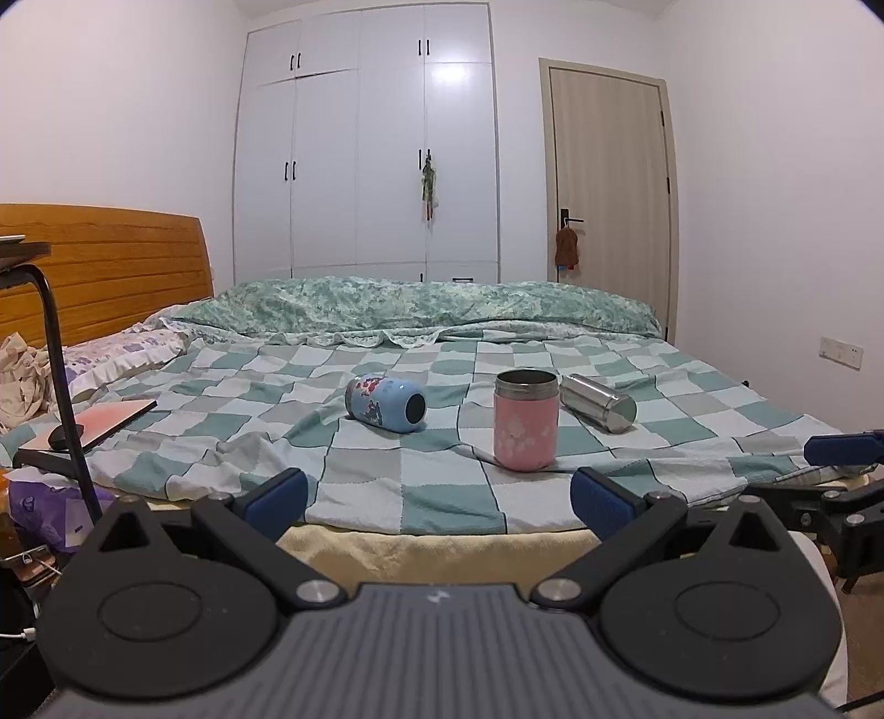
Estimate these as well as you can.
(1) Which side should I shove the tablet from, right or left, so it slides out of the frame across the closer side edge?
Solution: Right.
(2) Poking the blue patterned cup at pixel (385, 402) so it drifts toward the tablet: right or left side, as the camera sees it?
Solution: Right.
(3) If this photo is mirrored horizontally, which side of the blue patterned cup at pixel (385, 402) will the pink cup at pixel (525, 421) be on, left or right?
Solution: Left.
